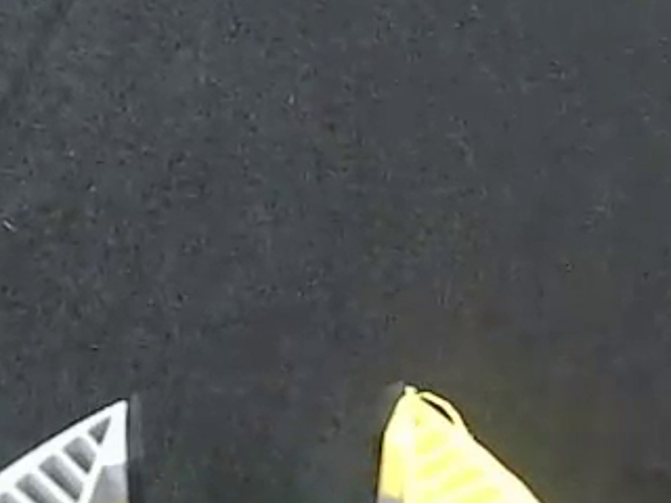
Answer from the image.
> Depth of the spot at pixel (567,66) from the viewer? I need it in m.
0.265 m
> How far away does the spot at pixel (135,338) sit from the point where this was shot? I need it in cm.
19.3 cm
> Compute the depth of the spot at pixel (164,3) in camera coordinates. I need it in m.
0.230 m
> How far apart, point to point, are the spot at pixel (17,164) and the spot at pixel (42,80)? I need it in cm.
2.2 cm
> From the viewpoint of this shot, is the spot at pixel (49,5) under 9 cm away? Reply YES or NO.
NO
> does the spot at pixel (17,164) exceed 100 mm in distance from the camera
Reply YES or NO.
YES
